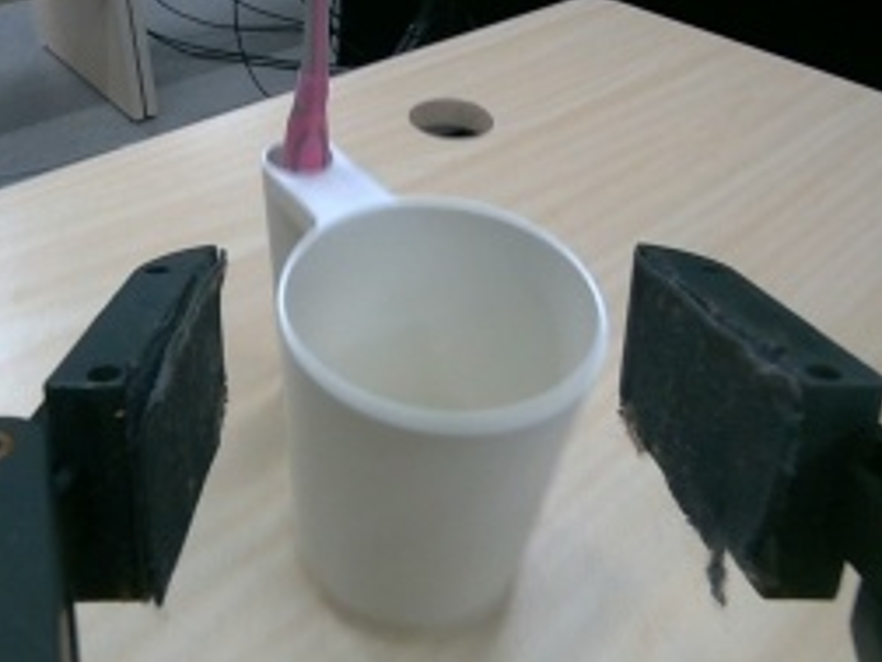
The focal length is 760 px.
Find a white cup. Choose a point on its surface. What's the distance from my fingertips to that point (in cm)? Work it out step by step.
Where the fingertips would meet: pixel (428, 296), depth ~ 11.4 cm
White cup: pixel (442, 327), depth ~ 22.0 cm
Forward = object depth - fingertip depth = 22.0 - 11.4 = 10.6 cm
Right of the fingertips ~ 1.3 cm
Down from the fingertips ~ 1.6 cm
Total distance = sqrt(forward**2 + right**2 + down**2) = sqrt(10.6**2 + 1.3**2 + 1.6**2) = 10.8 cm
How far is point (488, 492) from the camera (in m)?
0.160
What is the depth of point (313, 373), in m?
0.154
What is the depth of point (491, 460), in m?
0.151
